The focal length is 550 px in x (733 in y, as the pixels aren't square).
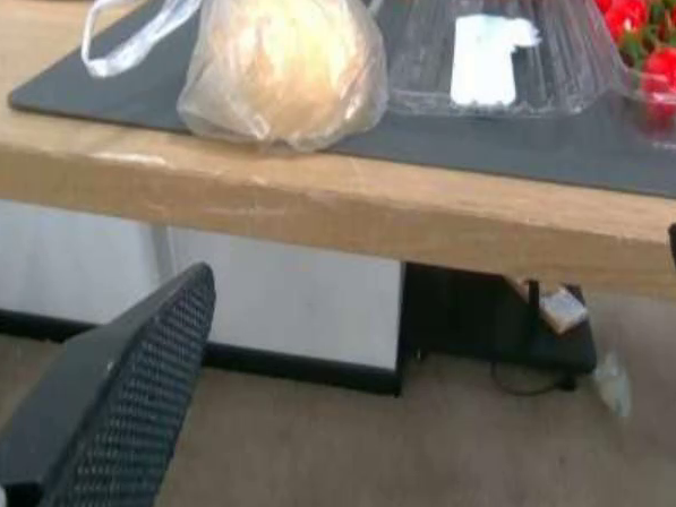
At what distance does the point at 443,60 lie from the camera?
302 mm

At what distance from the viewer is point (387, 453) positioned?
1063 millimetres

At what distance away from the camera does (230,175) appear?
235mm

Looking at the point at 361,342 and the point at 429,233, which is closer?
the point at 429,233

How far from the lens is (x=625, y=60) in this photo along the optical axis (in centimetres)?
29.3

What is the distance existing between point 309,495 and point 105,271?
51.6cm

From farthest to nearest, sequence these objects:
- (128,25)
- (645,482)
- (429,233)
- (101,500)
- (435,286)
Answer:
1. (435,286)
2. (645,482)
3. (128,25)
4. (429,233)
5. (101,500)

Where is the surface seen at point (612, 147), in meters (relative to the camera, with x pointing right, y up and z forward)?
(0.128, 0.037, 0.244)

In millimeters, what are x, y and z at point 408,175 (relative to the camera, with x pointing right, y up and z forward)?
(30, 25, 233)

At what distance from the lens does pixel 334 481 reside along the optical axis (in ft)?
3.364

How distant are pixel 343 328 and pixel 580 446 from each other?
1.648ft

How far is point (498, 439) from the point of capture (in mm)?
1078

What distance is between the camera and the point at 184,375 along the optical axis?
107 millimetres

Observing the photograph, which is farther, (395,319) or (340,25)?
(395,319)

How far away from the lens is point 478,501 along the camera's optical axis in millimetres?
989

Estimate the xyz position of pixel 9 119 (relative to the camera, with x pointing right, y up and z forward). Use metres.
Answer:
(-0.151, 0.047, 0.267)

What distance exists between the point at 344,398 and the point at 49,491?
1.102m

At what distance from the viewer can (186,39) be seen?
331mm

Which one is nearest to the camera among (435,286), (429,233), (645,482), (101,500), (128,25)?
(101,500)

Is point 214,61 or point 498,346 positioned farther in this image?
point 498,346

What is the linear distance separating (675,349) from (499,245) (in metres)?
1.271

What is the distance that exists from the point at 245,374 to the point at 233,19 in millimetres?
1014

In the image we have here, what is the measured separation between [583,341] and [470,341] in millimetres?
255
